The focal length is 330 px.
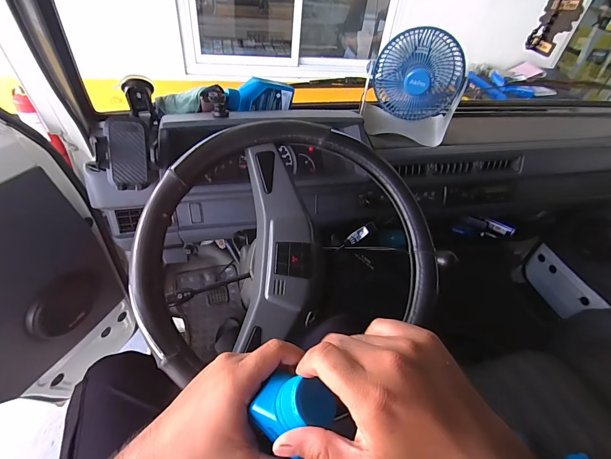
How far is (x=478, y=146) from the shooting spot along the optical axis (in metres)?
0.72

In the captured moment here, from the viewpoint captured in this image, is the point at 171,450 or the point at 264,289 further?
the point at 264,289

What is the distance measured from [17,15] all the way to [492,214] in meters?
1.14

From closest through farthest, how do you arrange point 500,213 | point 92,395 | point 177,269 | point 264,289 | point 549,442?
point 264,289
point 92,395
point 549,442
point 500,213
point 177,269

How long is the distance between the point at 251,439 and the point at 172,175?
1.044 ft

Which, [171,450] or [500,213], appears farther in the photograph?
[500,213]

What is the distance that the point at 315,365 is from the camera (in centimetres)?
21.4

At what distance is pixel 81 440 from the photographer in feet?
1.54

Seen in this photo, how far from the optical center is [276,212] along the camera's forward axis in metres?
0.47

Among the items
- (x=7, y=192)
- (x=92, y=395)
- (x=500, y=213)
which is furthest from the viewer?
(x=500, y=213)

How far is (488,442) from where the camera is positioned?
20.0cm

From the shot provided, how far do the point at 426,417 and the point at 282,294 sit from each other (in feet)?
0.89

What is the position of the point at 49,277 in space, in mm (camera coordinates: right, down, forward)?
(-563, 106, 733)

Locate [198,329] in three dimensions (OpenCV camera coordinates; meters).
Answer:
(-0.355, 0.332, 1.111)

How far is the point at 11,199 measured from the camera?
63.2 cm

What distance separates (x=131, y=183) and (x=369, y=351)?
496mm

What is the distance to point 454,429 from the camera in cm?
19.5

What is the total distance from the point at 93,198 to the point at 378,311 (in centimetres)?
63.5

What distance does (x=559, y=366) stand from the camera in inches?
25.57

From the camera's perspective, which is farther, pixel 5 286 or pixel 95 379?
pixel 5 286

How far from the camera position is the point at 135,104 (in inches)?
26.11

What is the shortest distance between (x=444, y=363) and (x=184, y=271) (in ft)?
3.54

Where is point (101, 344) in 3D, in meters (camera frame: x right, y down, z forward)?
(-0.590, 0.331, 0.962)
